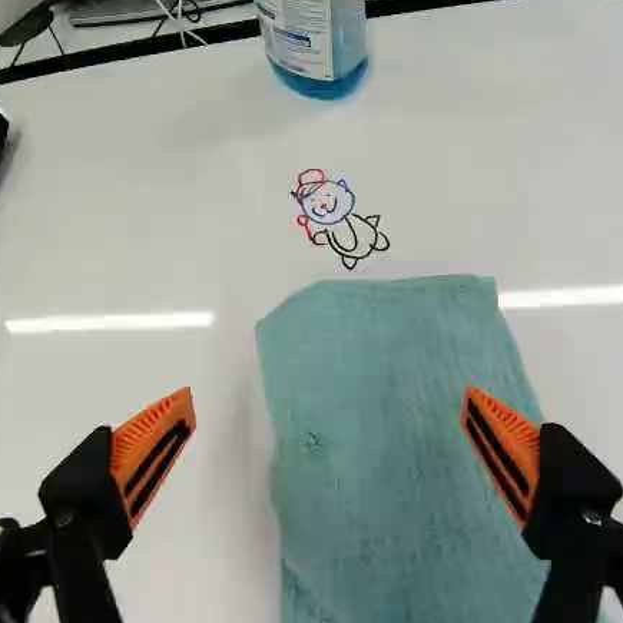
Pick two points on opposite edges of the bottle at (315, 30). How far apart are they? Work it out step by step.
True size ~ 10.0 cm
Endpoints: (261, 30), (365, 30)
Size in pixels = 365 - 261 = 104 px
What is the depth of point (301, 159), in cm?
32.3
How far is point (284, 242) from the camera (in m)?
0.289
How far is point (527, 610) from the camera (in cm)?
16.2
